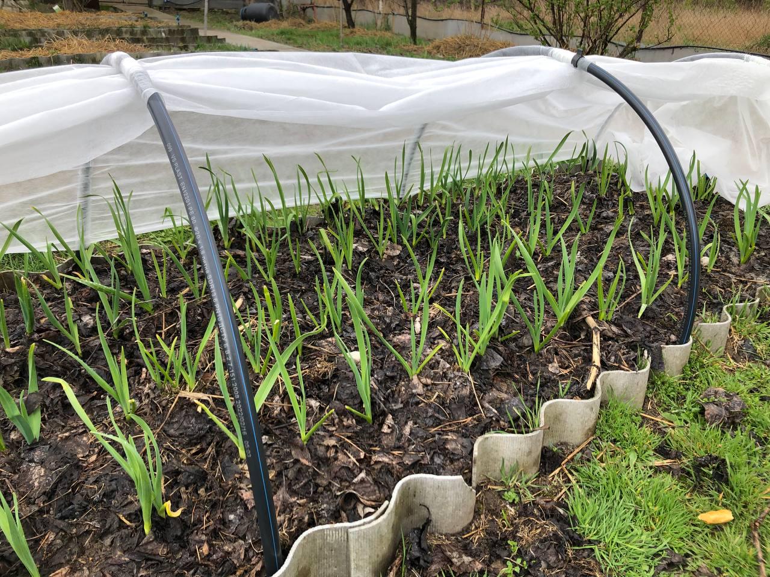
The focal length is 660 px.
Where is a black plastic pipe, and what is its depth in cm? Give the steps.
Position in the image: (665, 150)
Edges: (565, 51), (697, 314)
Size in the image = √((697 - 565)² + (314 - 51)²) = 294 px
Actual size ≈ 85.0 cm
Depth = focal length · actual size / size in the image = 660 · 85.0 / 294 = 190.8 cm
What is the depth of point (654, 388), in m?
1.94
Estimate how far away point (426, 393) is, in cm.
183.9
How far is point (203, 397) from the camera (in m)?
1.80
